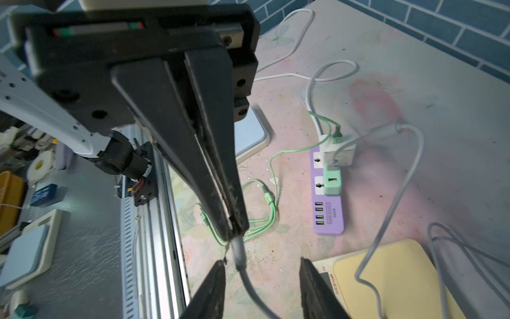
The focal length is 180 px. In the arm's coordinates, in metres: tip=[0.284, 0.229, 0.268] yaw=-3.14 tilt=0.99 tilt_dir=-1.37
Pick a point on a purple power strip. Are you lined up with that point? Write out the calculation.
Purple power strip: at (332, 227)
Going straight down, the gripper lands at: (258, 267)
Error right in the picture: about 0.060 m
Error up in the picture: about 0.057 m
Picture right, in the arm's axes = (cos(yaw), sin(yaw)) = (cos(-3.14), sin(-3.14)) = (-1.000, -0.002)
Picture up, in the arm's axes = (-sin(yaw), cos(yaw)) = (0.002, -1.000)
Move = error right * picture right + error up * picture up = 0.060 * (-1.000, -0.002) + 0.057 * (0.002, -1.000) = (-0.060, -0.057) m
Goal = tip + move = (0.284, 0.229) + (-0.060, -0.057) = (0.224, 0.172) m
Length of the move = sqrt((-0.060)^2 + (-0.057)^2) = 0.083 m
Lined up (within 0.02 m)? 0.083 >= 0.02, so no
